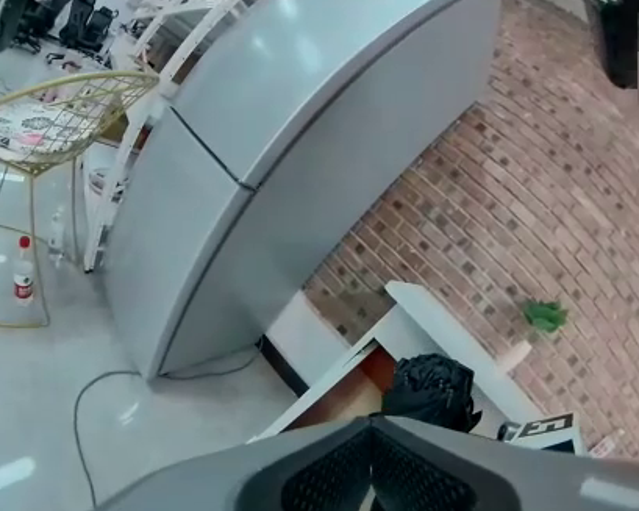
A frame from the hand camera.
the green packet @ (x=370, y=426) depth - Not in frame.
